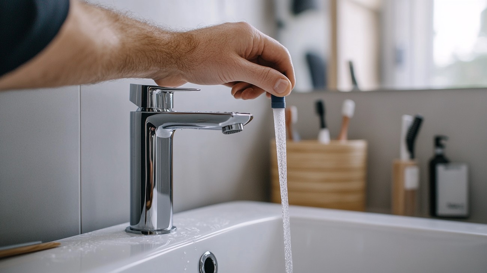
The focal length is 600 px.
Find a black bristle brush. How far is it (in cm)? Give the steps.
Location: (322, 123)
Edge pixels: (319, 100), (324, 143)
Apparent span = √((324 − 319)² + (143 − 100)²) = 43 px
True span ≈ 7.9 cm
Distance from the camera = focal length × true span / apparent span = 600 × 7.9 / 43 = 110.2 cm
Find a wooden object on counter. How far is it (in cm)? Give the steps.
Location: (324, 173)
Edge pixels: (272, 172), (365, 176)
Apparent span = √((365 − 272)² + (176 − 172)²) = 93 px
True span ≈ 16.0 cm
Distance from the camera = focal length × true span / apparent span = 600 × 16.0 / 93 = 103.2 cm
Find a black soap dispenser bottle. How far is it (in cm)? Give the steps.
Location: (433, 171)
Edge pixels: (431, 215), (440, 135)
Apparent span = √((440 − 431)² + (215 − 135)²) = 81 px
True span ≈ 13.5 cm
Distance from the camera = focal length × true span / apparent span = 600 × 13.5 / 81 = 100.0 cm
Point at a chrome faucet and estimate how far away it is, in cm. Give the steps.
Location: (160, 152)
Edge pixels: (136, 233), (182, 88)
Apparent span = √((182 − 136)² + (233 − 88)²) = 152 px
True span ≈ 19.3 cm
Distance from the camera = focal length × true span / apparent span = 600 × 19.3 / 152 = 76.2 cm
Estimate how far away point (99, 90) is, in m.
0.810
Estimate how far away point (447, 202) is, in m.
0.991
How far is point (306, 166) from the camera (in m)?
1.019
